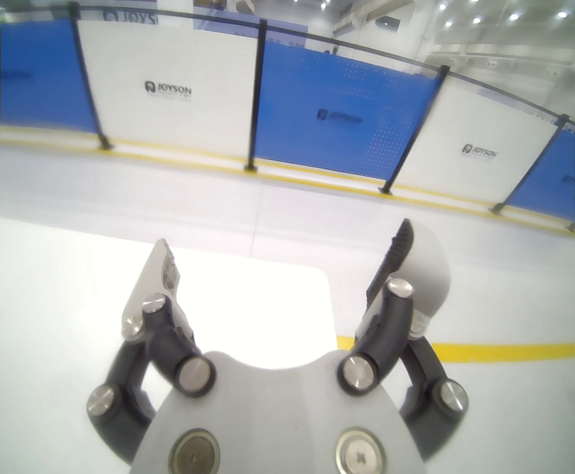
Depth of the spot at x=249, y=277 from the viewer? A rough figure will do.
45 centimetres
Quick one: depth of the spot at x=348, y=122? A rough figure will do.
191 centimetres
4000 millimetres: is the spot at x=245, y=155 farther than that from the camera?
No
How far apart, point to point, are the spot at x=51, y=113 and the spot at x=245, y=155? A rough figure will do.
189 centimetres
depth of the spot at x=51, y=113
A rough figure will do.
187 centimetres
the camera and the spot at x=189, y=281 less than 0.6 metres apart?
Yes
